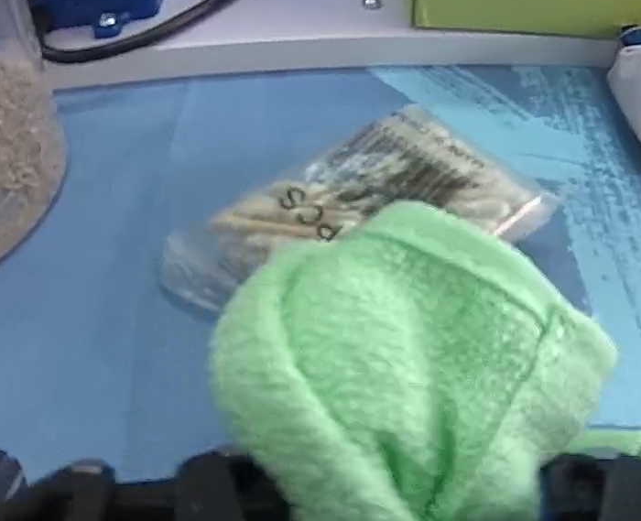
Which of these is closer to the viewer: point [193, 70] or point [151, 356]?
point [151, 356]

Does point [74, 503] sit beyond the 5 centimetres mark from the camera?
yes

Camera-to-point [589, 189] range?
21.7 centimetres

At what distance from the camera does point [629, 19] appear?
23.9 centimetres

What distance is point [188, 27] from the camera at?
25.4 centimetres

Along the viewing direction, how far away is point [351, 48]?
25.1 centimetres

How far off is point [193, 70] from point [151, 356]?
12.1 centimetres

